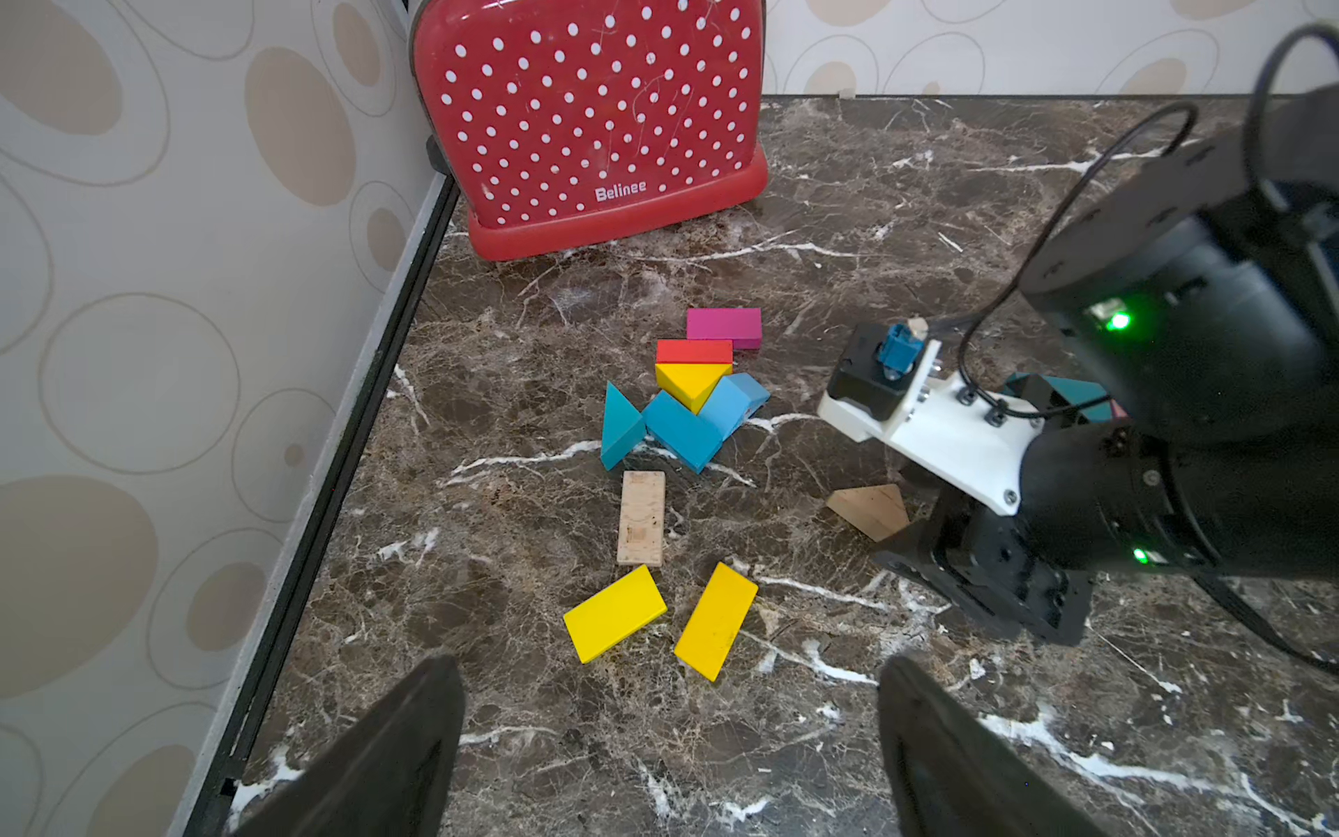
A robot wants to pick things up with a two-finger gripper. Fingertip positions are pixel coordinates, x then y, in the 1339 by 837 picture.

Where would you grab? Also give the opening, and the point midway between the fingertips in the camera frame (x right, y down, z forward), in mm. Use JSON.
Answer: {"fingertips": [[601, 551], [681, 585]], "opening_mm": 59, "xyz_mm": [-15, 95, 316]}

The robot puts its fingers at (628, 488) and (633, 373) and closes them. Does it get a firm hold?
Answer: No

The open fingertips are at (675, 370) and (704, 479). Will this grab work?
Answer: Yes

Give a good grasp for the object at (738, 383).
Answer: [[649, 393], [763, 420]]

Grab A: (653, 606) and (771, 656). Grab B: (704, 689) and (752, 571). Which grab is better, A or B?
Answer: B

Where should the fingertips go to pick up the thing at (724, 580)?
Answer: [[683, 597], [750, 644]]

